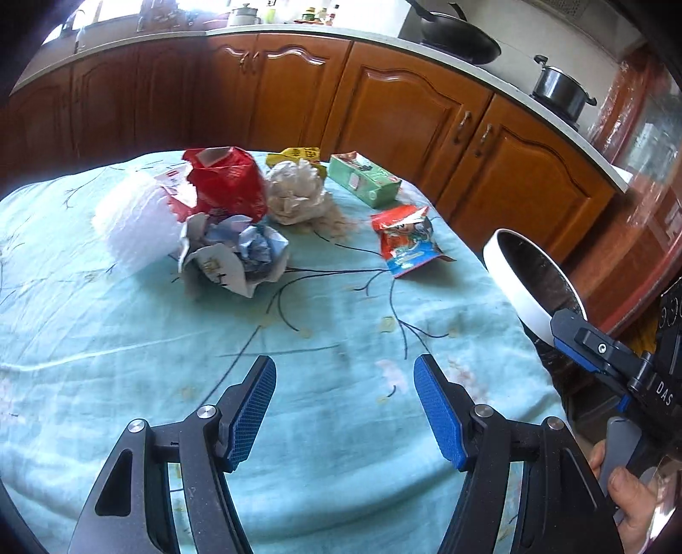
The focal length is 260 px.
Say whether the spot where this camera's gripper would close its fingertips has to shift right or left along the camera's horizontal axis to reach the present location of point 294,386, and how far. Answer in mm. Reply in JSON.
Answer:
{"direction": "left", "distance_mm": 30}

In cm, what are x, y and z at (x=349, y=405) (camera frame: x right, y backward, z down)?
(0.3, -15.3, 6.8)

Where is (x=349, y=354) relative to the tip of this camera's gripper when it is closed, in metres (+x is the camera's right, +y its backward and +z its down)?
(0.003, -0.046, 0.006)

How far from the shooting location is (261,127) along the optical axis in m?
0.92

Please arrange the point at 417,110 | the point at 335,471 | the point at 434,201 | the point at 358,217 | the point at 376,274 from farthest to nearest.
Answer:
the point at 434,201 → the point at 417,110 → the point at 358,217 → the point at 376,274 → the point at 335,471

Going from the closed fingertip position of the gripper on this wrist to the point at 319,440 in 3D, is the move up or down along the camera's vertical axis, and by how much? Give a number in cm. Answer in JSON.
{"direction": "down", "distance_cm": 4.8}

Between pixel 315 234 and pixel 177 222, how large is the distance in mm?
127

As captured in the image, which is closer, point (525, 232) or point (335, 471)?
point (335, 471)

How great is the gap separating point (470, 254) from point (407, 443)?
244mm

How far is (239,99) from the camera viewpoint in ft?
2.86

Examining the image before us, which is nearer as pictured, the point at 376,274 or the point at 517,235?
the point at 376,274

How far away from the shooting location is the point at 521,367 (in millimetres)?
208

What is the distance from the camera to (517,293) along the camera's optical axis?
261 millimetres

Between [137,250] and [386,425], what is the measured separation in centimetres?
20.1

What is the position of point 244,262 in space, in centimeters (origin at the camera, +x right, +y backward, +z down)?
(-6.7, -16.9, -2.0)

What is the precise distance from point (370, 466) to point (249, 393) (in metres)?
0.09

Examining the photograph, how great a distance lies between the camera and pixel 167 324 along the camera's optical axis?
0.15m

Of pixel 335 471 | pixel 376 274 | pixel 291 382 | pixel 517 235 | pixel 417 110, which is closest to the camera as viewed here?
pixel 335 471

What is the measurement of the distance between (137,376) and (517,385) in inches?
11.49

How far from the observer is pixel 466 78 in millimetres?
498

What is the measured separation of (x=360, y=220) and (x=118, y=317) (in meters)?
0.25

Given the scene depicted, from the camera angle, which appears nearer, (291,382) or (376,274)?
(291,382)

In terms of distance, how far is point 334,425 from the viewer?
142mm

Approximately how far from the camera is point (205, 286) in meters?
0.18

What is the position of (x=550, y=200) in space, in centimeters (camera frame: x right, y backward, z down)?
(59.9, -57.6, -27.0)

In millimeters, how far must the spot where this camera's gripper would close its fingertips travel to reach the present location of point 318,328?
56

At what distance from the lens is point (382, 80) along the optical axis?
61.6cm
